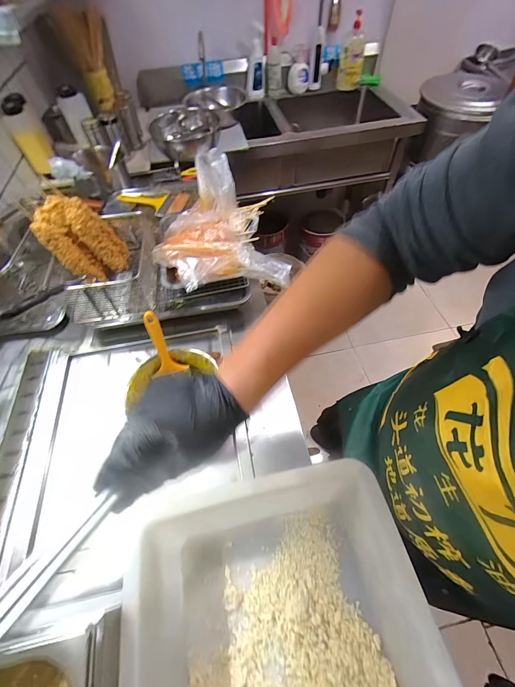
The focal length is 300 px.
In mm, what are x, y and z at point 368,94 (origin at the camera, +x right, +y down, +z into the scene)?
(682, -1522, 1820)

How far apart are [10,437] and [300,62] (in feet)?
7.338

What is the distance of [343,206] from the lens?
215.3 cm

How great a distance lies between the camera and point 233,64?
161.7cm

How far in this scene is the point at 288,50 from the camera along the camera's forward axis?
1644 mm

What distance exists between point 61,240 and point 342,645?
88.5 centimetres

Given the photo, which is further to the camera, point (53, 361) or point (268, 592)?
point (53, 361)

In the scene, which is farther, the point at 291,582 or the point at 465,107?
the point at 465,107

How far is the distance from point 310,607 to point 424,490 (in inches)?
10.10

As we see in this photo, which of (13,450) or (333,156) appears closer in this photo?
(13,450)

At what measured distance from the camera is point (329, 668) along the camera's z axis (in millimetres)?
376

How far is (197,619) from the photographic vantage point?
42.3 centimetres

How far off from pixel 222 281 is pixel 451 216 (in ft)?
1.824

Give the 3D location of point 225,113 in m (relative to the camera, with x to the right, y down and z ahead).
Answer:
(-0.150, -1.085, 1.406)

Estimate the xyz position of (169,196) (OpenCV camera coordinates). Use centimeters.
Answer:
(-31.1, -51.7, 104.6)

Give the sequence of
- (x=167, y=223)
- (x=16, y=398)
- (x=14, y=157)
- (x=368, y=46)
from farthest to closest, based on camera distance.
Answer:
1. (x=368, y=46)
2. (x=14, y=157)
3. (x=167, y=223)
4. (x=16, y=398)

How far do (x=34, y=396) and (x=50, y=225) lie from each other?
38.8 centimetres

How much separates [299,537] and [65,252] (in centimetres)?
75.9

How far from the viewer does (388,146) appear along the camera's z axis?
62.27 inches

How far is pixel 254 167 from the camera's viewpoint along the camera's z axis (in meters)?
1.462

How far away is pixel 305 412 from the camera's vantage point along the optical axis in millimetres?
1696

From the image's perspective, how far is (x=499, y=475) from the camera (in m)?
0.192

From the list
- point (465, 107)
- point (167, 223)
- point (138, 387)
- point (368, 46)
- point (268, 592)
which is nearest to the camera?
point (268, 592)
